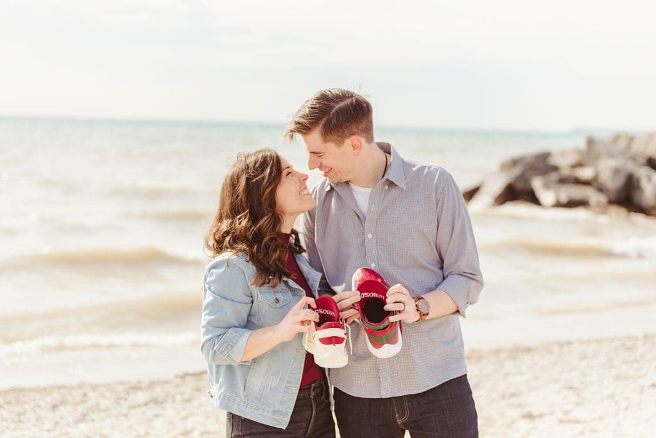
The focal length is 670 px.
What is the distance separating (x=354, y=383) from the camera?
3023 millimetres

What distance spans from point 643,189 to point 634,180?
20.7 inches

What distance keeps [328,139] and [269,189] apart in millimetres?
395

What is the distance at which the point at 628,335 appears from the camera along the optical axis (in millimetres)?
7254

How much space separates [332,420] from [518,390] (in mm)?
3286

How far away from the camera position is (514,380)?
602 cm

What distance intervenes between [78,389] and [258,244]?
3695mm

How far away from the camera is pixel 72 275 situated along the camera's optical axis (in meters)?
9.93

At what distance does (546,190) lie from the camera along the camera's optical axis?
1781cm

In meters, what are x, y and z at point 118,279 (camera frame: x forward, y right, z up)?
(9.88, -3.08, -0.89)

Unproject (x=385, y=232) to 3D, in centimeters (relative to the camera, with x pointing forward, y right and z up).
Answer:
(307, 26, -6)

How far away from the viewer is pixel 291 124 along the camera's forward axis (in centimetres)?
325

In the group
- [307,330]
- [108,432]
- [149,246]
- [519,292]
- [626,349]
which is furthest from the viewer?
[149,246]

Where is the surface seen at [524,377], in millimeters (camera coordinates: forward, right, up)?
(6078, 1775, -1433)

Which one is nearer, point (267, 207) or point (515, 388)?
point (267, 207)

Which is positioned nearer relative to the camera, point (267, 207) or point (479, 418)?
point (267, 207)

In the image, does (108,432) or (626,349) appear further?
(626,349)

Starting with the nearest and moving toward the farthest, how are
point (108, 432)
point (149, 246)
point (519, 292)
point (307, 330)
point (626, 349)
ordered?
point (307, 330), point (108, 432), point (626, 349), point (519, 292), point (149, 246)

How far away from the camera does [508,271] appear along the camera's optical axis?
10.8 metres

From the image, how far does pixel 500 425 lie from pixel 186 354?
3166mm

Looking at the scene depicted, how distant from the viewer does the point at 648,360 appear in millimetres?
6328

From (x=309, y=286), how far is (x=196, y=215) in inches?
520

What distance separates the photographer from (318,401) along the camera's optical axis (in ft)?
9.73
